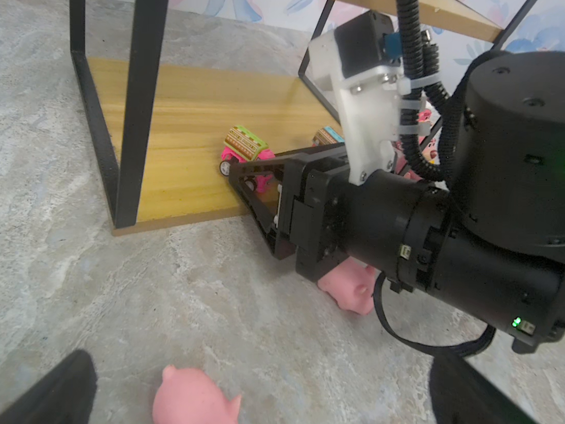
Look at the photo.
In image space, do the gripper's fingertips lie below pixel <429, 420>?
no
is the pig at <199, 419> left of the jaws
yes
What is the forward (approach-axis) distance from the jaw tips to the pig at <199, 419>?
3.0 centimeters
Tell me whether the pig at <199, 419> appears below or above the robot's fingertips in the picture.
below
